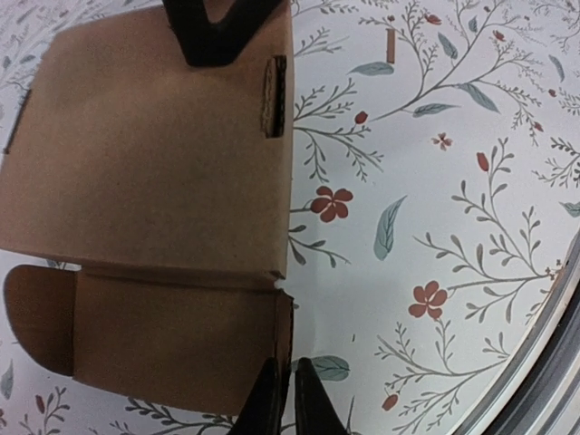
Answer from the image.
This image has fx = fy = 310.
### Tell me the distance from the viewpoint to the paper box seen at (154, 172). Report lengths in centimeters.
~8.2 centimeters

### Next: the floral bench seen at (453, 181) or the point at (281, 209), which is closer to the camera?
The point at (281, 209)

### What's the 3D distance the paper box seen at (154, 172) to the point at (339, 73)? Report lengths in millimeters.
~119 millimeters

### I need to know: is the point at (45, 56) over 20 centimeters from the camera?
No

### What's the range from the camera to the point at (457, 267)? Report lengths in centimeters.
~12.9 centimeters

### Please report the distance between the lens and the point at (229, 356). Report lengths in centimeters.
~12.0 centimeters

